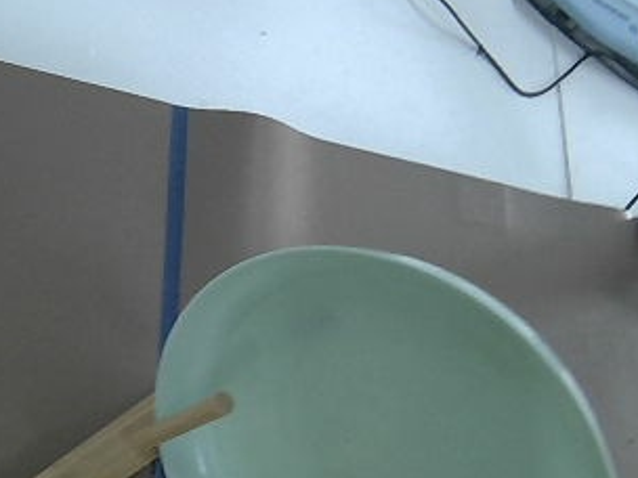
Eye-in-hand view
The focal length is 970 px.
### Can you tell how far the point at (7, 432) is from the camera?
45.6 centimeters.

### Where along the depth axis is the point at (160, 401), counting from the camera?
39.2 centimeters.

### How far is the point at (76, 219) from me, looking through this camera?
51.0 centimeters.

### Compare the point at (546, 11) with the point at (135, 179): which one is closer to the camera?
The point at (135, 179).

### Give the depth of the point at (7, 462) relative to the camera.
45.2 centimeters.

### Measure the point at (7, 432) to the point at (196, 422), straight line.
15.1 centimeters.

### Guess how far the point at (196, 422) is from the lens.
35.2 centimeters.

